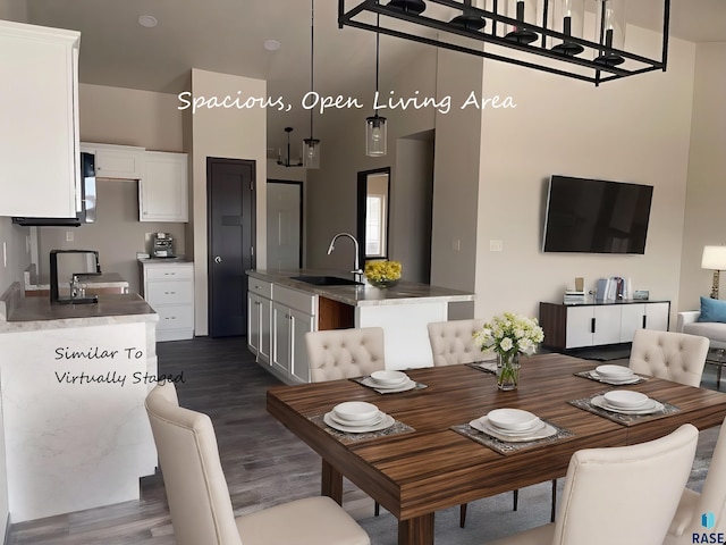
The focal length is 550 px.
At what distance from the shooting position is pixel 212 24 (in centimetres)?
551

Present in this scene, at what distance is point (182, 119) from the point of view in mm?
7031

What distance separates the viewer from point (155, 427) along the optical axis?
1420 mm

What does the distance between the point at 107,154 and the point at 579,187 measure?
17.5 feet

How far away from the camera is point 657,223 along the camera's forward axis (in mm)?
6828

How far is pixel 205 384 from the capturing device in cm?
466

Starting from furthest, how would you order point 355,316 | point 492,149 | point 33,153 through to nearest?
point 492,149 → point 355,316 → point 33,153

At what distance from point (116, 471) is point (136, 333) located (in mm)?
669

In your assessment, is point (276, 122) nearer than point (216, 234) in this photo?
No

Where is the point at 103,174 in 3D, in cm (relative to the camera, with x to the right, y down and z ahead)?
(-299, -113, 636)

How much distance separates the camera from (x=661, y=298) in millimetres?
6969

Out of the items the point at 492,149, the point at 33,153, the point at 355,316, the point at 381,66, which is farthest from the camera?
the point at 381,66

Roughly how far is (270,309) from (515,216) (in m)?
2.80

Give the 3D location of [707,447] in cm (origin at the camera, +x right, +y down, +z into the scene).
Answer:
(213, 108, 341)

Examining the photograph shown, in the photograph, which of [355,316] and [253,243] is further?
[253,243]

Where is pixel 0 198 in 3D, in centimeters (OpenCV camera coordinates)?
(-144, -30, 219)

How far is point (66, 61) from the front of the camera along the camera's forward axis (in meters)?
2.29

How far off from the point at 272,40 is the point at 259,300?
113 inches

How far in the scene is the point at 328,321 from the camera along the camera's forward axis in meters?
4.09

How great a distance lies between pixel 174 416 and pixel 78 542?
147cm

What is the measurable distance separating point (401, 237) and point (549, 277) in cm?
201

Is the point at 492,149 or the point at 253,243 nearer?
the point at 492,149

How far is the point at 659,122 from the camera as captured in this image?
6.64 m
